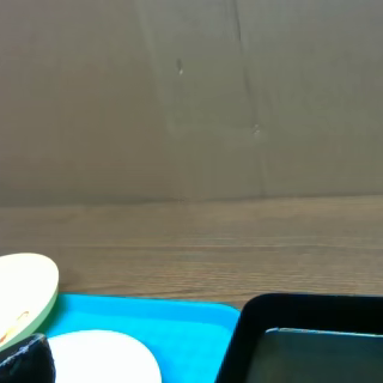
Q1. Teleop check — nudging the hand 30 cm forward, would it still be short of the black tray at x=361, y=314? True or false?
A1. false

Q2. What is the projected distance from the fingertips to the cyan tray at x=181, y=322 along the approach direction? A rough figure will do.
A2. approximately 24 cm

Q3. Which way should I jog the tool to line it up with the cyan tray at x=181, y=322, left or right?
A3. left

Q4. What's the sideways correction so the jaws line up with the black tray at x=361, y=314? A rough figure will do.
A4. right 10 cm

